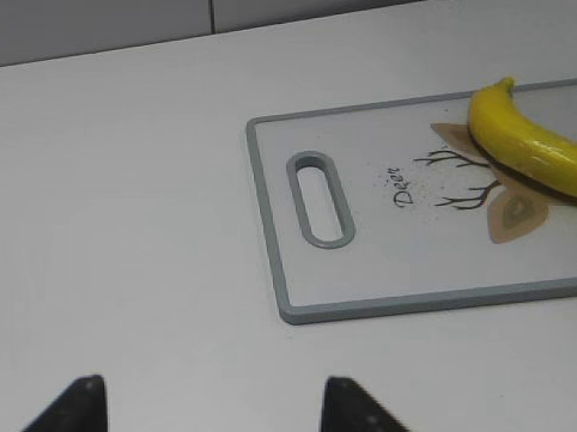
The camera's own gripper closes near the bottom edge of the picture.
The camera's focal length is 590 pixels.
Input: How far forward until the jaws are level with the banana located at (516, 141)?
A. 35.4 centimeters
B. 23.3 centimeters
C. 15.4 centimeters
Output: A. 35.4 centimeters
Input: Compute the lateral displacement of the banana located at (516, 141) from the center of the fingertips.
A. left by 23.4 centimeters
B. right by 23.4 centimeters
Output: B. right by 23.4 centimeters
Input: For the banana located at (516, 141), give the up-or-down offset from the gripper's boresight in the wrist image.
Output: up by 0.3 centimeters
